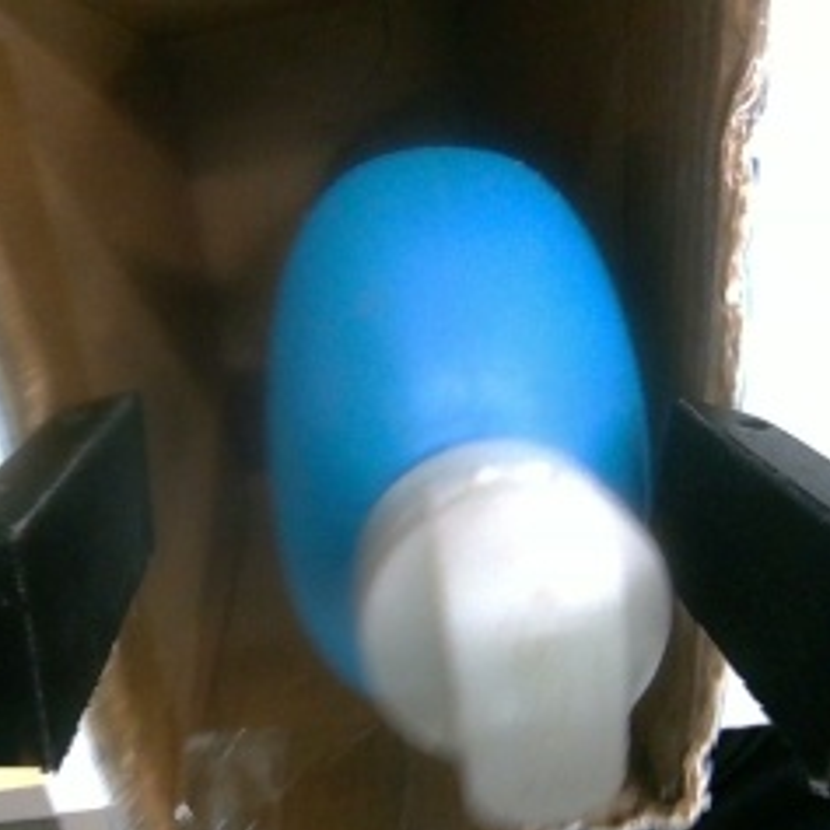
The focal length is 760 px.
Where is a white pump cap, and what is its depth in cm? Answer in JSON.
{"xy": [513, 593], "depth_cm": 7.6}
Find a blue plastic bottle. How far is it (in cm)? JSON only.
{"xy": [457, 404], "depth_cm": 9.0}
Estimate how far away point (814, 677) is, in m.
0.07
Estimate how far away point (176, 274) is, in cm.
20.6
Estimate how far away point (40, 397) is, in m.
0.09
